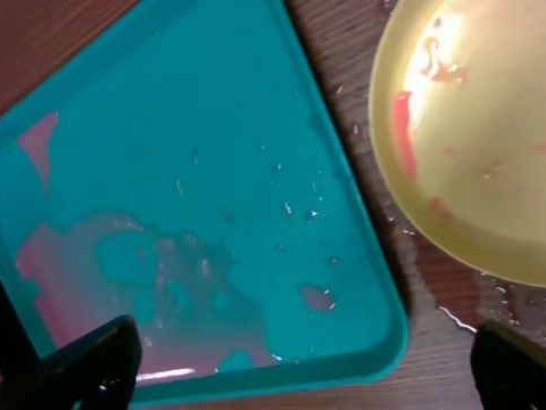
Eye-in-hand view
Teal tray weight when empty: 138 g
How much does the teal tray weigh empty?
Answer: 138 g
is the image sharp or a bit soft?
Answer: A bit soft, with some glare
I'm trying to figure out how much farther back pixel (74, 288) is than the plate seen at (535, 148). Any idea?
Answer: 8.3in
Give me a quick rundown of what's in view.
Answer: A teal rectangular tray with pinkish liquid pooled in it sits on a wood-grain surface, with a yellow round dish to its right, partly out of frame. The dish has reddish liquid in it, and there are wet drops on the surface. Black gripper fingers show at the lower left and lower right.
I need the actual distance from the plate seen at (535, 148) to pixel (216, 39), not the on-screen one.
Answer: 8.2in
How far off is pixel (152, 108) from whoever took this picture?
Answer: 11.6in
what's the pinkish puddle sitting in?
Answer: The teal tray
